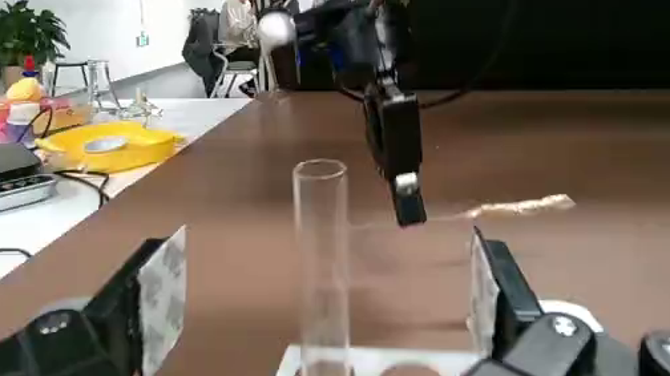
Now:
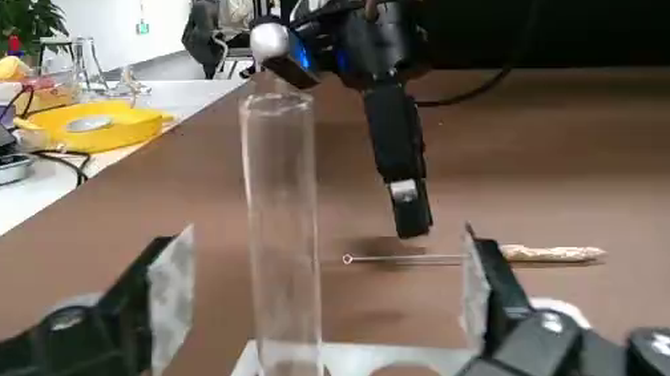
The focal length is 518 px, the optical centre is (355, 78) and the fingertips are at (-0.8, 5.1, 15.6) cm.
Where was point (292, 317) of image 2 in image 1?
[332, 321]
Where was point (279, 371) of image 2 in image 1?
[318, 368]
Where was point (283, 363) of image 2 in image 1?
[321, 361]
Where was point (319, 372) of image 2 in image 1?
[347, 371]
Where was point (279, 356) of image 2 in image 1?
[318, 355]
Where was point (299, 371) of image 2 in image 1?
[332, 369]
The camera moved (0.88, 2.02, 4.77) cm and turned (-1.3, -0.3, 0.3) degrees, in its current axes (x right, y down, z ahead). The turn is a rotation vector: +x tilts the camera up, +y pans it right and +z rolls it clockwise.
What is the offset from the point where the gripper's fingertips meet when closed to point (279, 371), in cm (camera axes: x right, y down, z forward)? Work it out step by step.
In image 1: (318, 368)
Lens distortion: small
Without the rotation = (318, 368) rotated by (1.3, 0.3, -0.3) degrees = (323, 353)
Disparity in x = 323 - 279 = 44 px
Pixels from centre = 323 - 355 = -32 px
Depth = (focal length * move right - pixels from centre * move ahead) / disparity = (518 * 0.88 - (-32) * 4.77) / 44 = (455.84 - (-152.64)) / 44 = 608.48 / 44 = 13.8 cm
Right of the camera = (x - centre x) * depth / focal length = (279 - 355) * 13.8 / 518 = -2.0 cm
Down from the camera = (y - centre y) * depth / focal length = (371 - 78) * 13.8 / 518 = 7.8 cm
Offset = (right, down, depth) - fingertips = (-2.0, 7.8, 13.8) - (-0.8, 5.1, 15.6) = (-1.2, 2.7, -1.8) cm
Would closing now pinch that exact spot? no
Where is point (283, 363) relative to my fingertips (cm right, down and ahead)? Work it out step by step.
In image 1: (321, 361)
Lens distortion: small
Without the rotation = (321, 361) rotated by (1.3, 0.3, -0.3) degrees = (326, 346)
Disparity in x = 326 - 283 = 43 px
Pixels from centre = 326 - 355 = -29 px
Depth = (focal length * move right - pixels from centre * move ahead) / disparity = (518 * 0.88 - (-29) * 4.77) / 43 = (455.84 - (-138.33)) / 43 = 594.17 / 43 = 13.8 cm
Right of the camera = (x - centre x) * depth / focal length = (283 - 355) * 13.8 / 518 = -1.9 cm
Down from the camera = (y - centre y) * depth / focal length = (363 - 78) * 13.8 / 518 = 7.6 cm
Offset = (right, down, depth) - fingertips = (-1.9, 7.6, 13.8) - (-0.8, 5.1, 15.6) = (-1.1, 2.5, -1.8) cm
Would closing now pinch that exact spot? no
